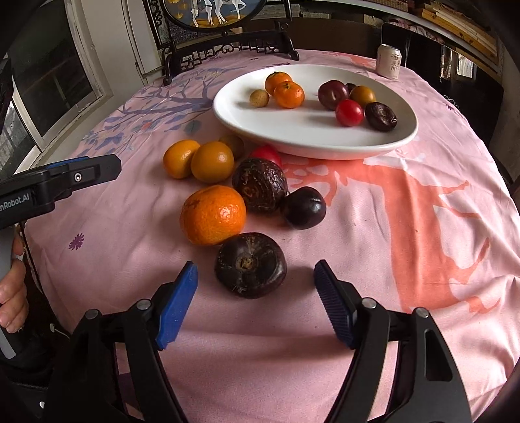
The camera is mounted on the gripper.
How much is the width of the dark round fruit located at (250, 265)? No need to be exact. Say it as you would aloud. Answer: four centimetres
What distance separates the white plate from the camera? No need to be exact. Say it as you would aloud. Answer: twenty centimetres
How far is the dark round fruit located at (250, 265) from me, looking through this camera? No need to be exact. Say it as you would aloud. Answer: eleven centimetres
